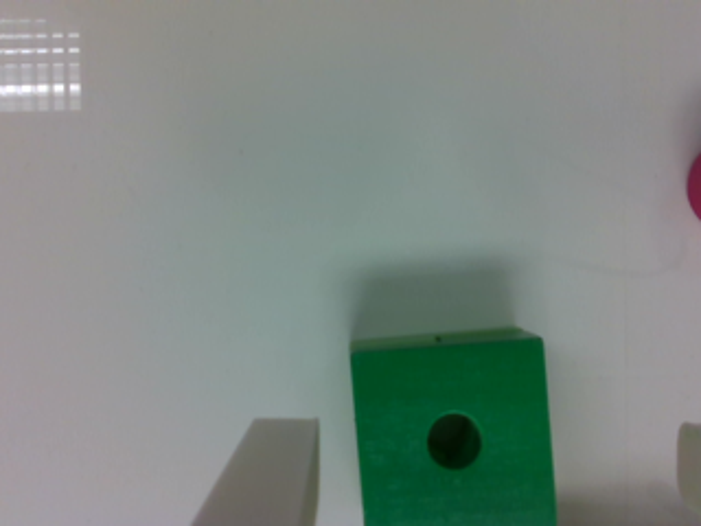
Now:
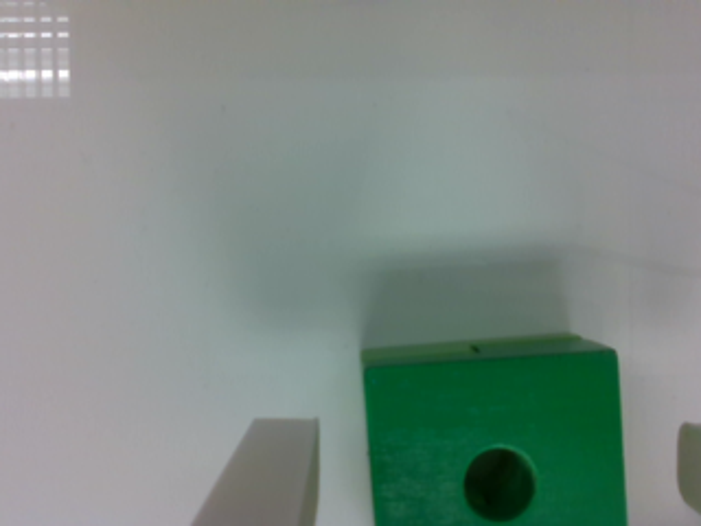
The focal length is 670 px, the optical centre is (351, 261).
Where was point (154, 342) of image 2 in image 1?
[186, 336]
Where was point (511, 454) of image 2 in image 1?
[464, 419]
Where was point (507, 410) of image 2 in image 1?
[459, 385]
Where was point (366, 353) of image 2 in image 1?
[354, 344]
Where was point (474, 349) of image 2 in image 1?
[437, 339]
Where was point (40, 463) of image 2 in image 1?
[97, 432]
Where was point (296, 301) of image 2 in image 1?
[298, 303]
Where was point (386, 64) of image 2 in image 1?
[367, 116]
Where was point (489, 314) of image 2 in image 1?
[450, 312]
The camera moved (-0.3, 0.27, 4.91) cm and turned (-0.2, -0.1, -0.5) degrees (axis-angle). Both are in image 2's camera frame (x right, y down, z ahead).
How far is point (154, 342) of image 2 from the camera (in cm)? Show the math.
In image 1: (186, 336)
Lens distortion: small
Without the rotation = (186, 336) rotated by (0.2, 0.1, 0.5) degrees = (187, 332)
Parallax in x = 187 - 154 = 33 px
Pixels from centre = 187 - 351 = -164 px
Depth = (focal length × move right - pixels from centre × move ahead) / parallax = (670 × (-0.3) - (-164) × 4.91) / 33 = (-201 - (-805.24)) / 33 = 604.24 / 33 = 18.3 cm
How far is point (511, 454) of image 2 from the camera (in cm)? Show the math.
In image 1: (464, 419)
Lens distortion: small
Without the rotation = (464, 419) rotated by (0.2, 0.1, 0.5) degrees = (464, 418)
Parallax in x = 464 - 511 = -47 px
Pixels from centre = 464 - 351 = 113 px
Depth = (focal length × move right - pixels from centre × move ahead) / parallax = (670 × (-0.3) - 113 × 4.91) / (-47) = (-201 - 554.83) / (-47) = -755.83 / (-47) = 16.1 cm
